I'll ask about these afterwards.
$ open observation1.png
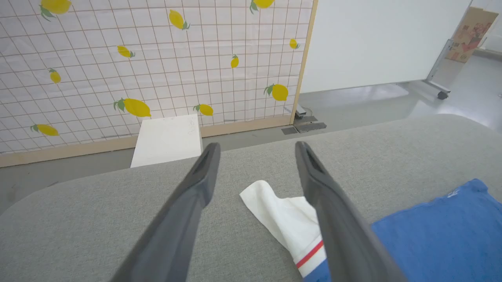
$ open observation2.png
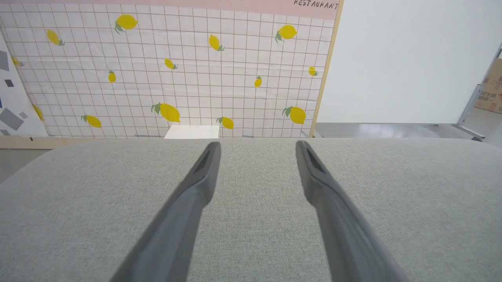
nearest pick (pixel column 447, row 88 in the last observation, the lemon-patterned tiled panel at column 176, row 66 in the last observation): lemon-patterned tiled panel at column 176, row 66 in the last observation
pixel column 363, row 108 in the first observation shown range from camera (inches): 47.0
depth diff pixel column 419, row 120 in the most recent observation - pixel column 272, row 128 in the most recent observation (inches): 11.3
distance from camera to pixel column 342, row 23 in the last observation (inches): 34.3
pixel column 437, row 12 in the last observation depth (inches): 35.3
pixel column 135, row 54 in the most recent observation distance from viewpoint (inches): 28.1
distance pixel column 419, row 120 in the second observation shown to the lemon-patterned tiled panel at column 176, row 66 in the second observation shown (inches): 59.2
